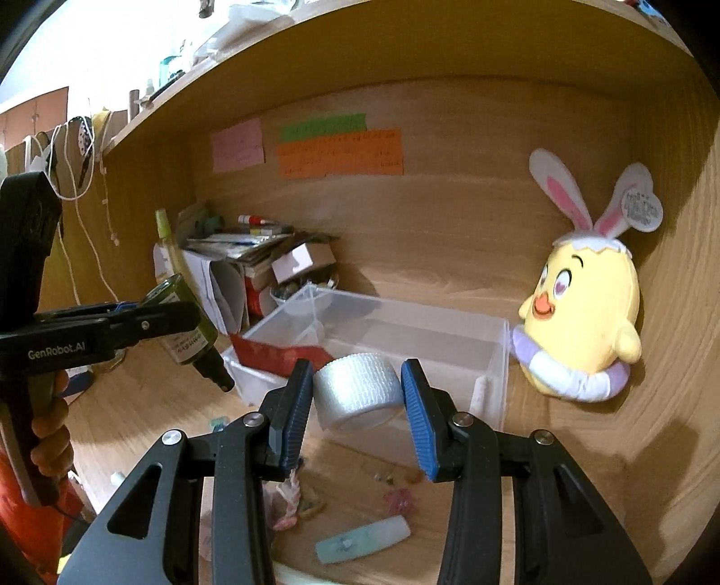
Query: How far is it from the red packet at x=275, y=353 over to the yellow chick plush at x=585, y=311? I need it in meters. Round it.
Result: 0.31 m.
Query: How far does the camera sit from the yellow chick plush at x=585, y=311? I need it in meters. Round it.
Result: 0.19 m.
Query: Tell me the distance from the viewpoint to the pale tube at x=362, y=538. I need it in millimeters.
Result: 150 mm.
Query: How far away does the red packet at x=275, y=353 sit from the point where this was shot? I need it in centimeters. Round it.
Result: 28 cm.
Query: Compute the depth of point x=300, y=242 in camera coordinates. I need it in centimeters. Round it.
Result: 40 cm.
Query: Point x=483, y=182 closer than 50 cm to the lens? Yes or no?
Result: Yes.
